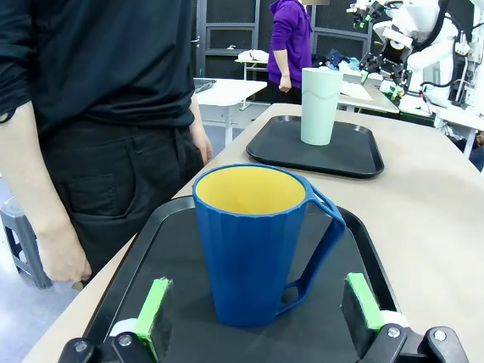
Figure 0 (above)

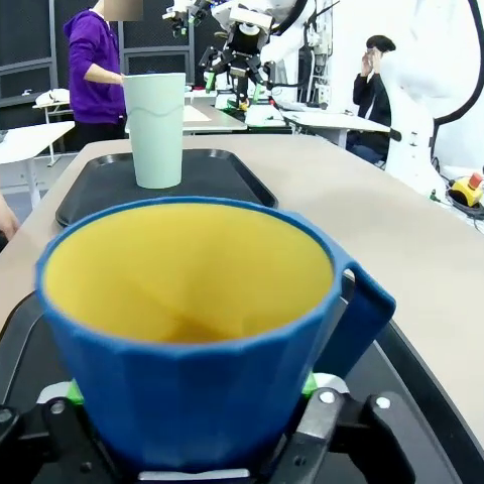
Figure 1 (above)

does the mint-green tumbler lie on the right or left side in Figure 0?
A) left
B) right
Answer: B) right
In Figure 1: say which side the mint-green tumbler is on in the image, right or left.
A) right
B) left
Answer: B) left
